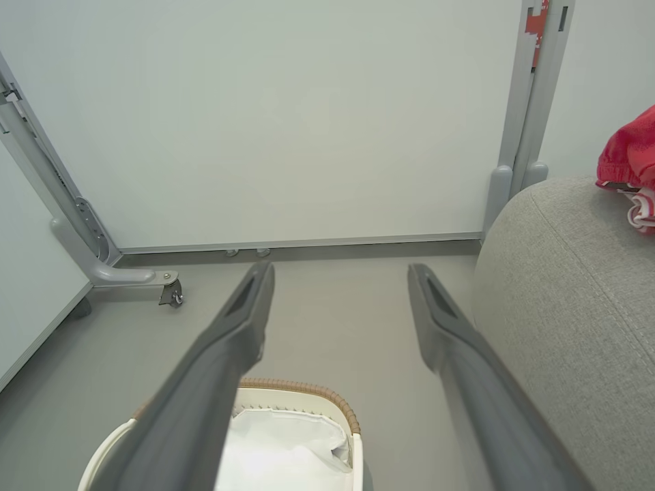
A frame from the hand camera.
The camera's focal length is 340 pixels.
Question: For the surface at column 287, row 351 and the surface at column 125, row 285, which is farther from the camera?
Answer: the surface at column 125, row 285

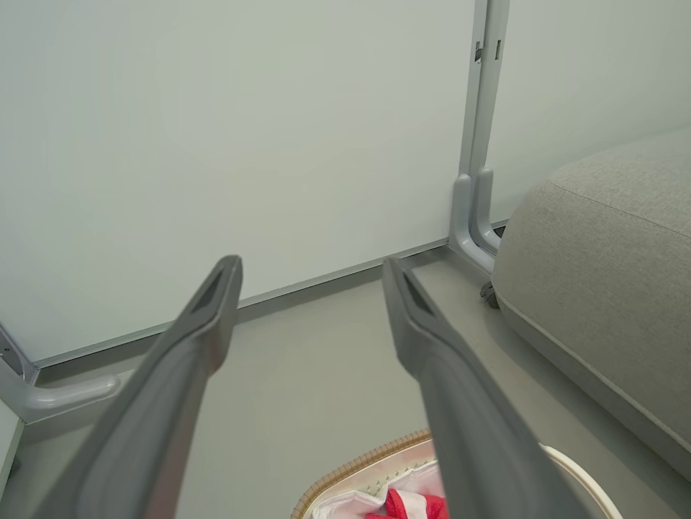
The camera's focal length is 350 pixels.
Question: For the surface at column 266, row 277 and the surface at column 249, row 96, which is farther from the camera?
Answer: the surface at column 266, row 277

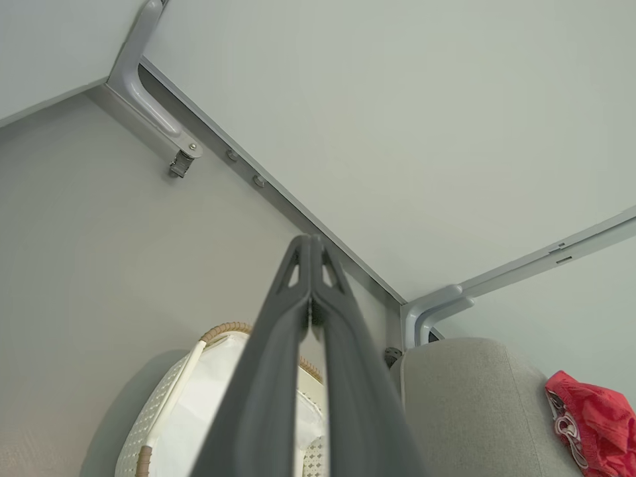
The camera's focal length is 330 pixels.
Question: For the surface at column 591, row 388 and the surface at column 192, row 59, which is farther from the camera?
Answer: the surface at column 192, row 59

